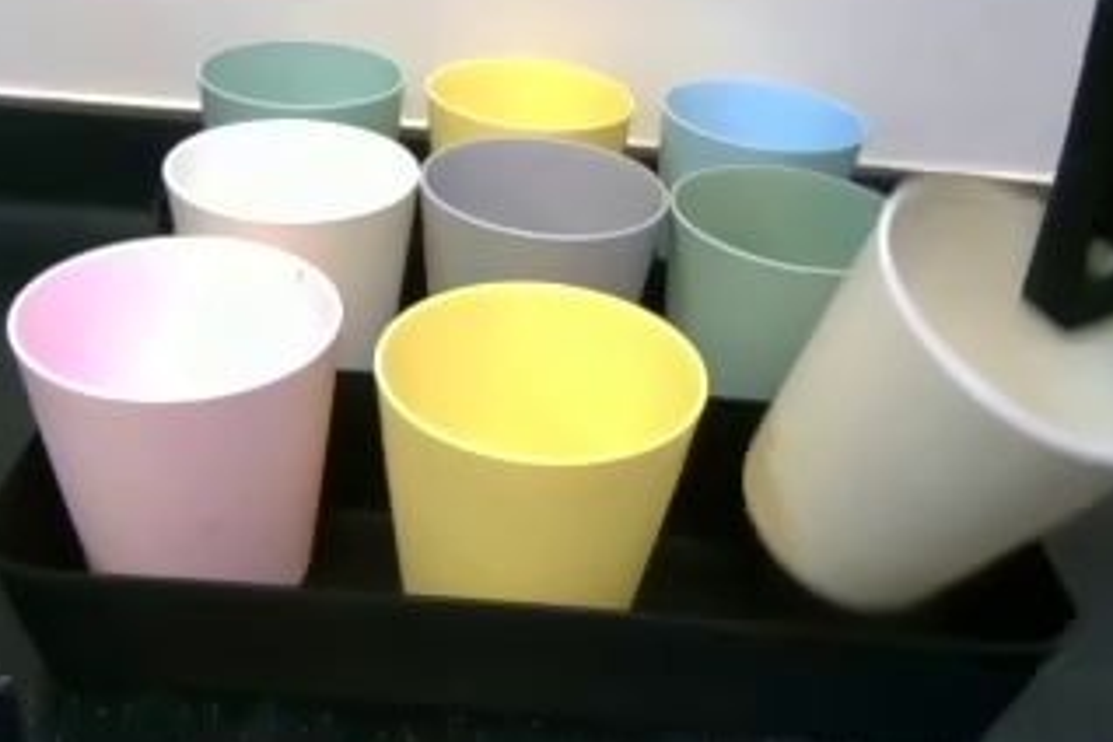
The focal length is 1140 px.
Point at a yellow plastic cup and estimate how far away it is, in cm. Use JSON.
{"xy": [544, 386], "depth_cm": 29.6}
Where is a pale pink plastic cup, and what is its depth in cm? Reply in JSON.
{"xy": [169, 334], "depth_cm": 29.5}
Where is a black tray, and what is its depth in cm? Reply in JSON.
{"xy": [729, 652], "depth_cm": 26.3}
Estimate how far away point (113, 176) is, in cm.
47.4
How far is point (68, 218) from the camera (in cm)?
47.8
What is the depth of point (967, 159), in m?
0.470
